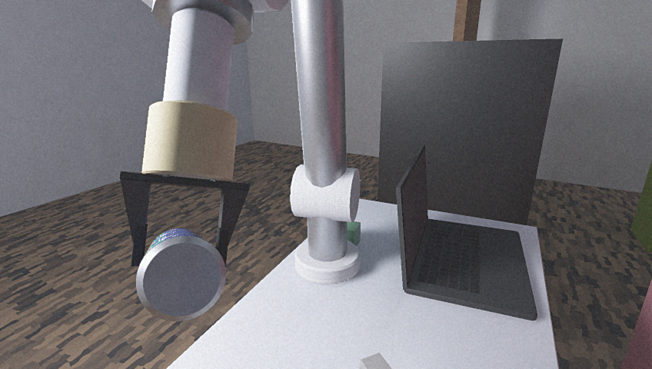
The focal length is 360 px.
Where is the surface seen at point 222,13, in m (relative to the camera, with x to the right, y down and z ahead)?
(-0.083, -0.138, 0.292)

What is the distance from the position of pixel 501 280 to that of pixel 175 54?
2.211 feet

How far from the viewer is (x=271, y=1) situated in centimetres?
31.0

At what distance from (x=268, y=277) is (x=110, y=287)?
4.778 feet

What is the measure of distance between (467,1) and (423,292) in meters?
1.658

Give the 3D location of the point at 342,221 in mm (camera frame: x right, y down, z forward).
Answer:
(31, 69, 688)

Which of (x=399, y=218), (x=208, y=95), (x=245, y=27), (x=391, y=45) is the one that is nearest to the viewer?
(x=208, y=95)

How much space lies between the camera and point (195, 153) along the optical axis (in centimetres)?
26.6

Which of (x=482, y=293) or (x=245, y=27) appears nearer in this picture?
(x=245, y=27)

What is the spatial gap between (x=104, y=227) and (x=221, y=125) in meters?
2.576

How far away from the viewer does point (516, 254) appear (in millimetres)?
784

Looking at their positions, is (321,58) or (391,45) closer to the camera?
(321,58)

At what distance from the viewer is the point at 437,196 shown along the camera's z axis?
1.346 m

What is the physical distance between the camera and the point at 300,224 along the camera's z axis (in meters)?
2.418

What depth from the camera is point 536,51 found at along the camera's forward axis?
42.44 inches

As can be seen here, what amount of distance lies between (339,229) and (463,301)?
255 mm

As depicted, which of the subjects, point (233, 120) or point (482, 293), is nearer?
point (233, 120)

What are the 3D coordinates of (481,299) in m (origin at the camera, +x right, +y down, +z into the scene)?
(0.275, 0.203, 0.642)

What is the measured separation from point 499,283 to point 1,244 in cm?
278.0

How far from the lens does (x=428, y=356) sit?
0.539m

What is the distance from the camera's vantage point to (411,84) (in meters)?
1.260

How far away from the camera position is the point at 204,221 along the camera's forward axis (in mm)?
2492

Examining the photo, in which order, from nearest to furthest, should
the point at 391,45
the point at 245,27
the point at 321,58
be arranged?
the point at 245,27
the point at 321,58
the point at 391,45
